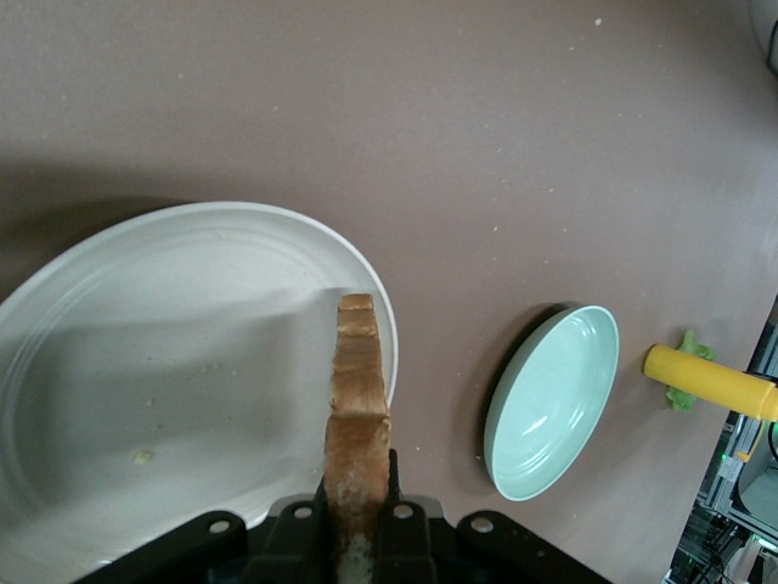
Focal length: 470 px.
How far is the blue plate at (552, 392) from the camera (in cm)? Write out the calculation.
Real span ≈ 19.8 cm
Edge pixels: (502, 494), (595, 307)
Span in the image = √((595 − 502)² + (494 − 307)²) = 209 px
Distance from the camera = focal length × real span ÷ span in the image = 470 × 19.8 ÷ 209 = 44.5 cm
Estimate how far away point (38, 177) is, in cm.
17.2
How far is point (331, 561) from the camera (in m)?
0.116
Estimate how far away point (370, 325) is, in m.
0.175
